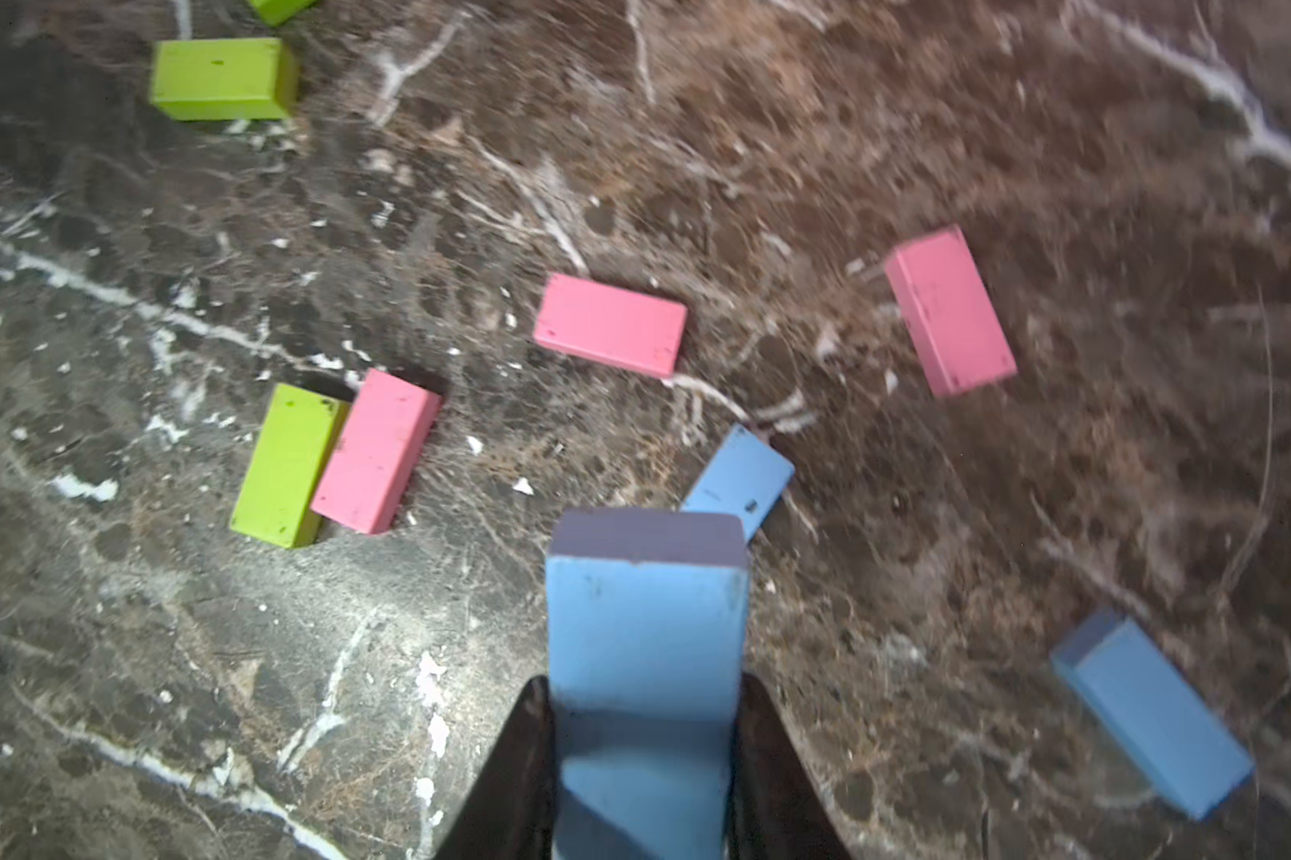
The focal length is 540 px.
> To set a block down between the lime green block near (301, 424) and the pink block near (932, 271) in the image, which side of the pink block near (932, 271) should it go on, right or left?
Left
> A mislabeled point sits on the pink block near (932, 271) although it was supposed to mark the lime green block near (301, 424). Is the mistake an offset to the right or left?
Right
> If paint floods the photo upward from the bottom, does the pink block near (932, 271) stay clear of it longer than the blue block near (1146, 705)?
Yes
